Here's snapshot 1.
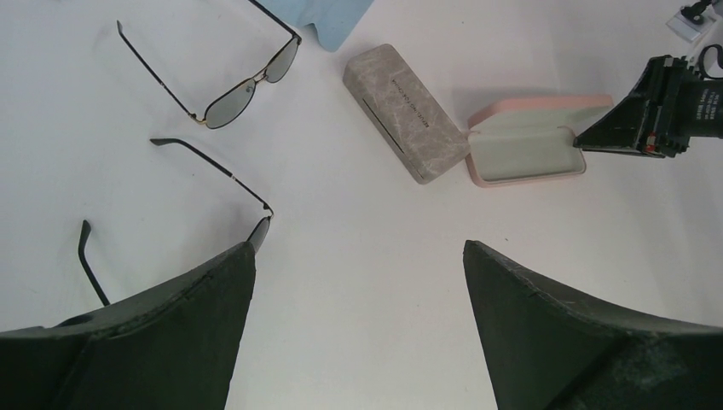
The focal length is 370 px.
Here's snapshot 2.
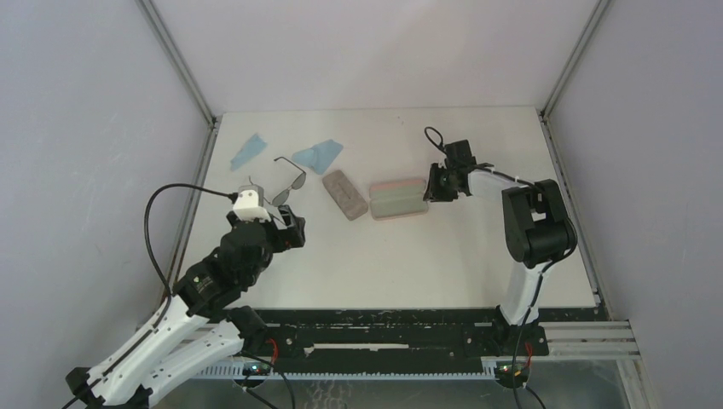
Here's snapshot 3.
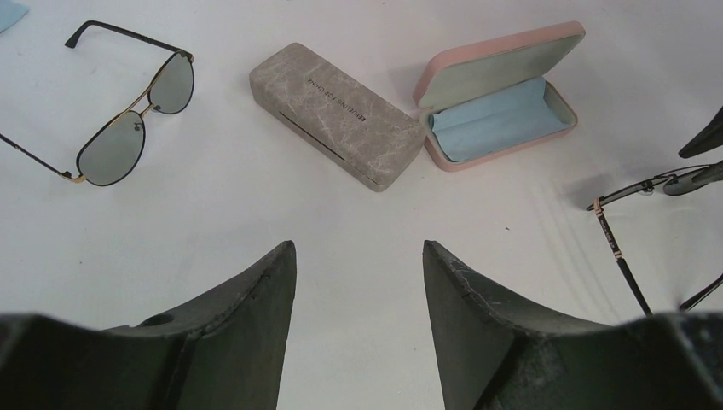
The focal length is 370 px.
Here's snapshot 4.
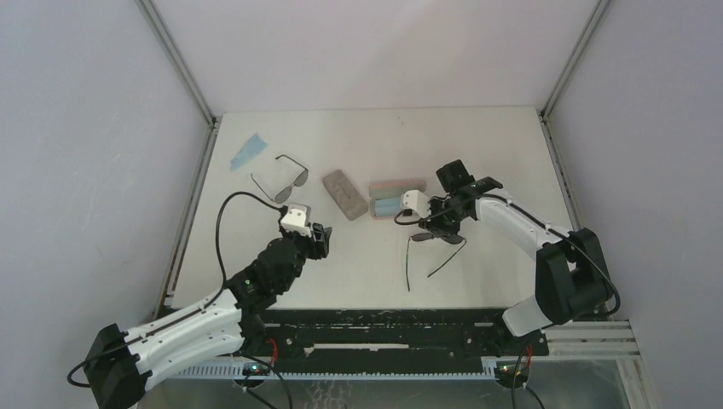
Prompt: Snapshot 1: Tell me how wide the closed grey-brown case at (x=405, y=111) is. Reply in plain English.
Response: I'd estimate 72 millimeters.

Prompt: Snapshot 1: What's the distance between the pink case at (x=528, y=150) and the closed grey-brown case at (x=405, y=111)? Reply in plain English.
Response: Roughly 181 millimeters.

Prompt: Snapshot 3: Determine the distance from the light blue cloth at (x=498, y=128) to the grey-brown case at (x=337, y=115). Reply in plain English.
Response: Estimated: 166 millimeters.

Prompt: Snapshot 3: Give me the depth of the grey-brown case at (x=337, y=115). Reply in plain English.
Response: Somewhere near 315 millimeters.

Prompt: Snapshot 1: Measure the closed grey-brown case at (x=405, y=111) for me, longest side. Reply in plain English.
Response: Looks like 160 millimeters.

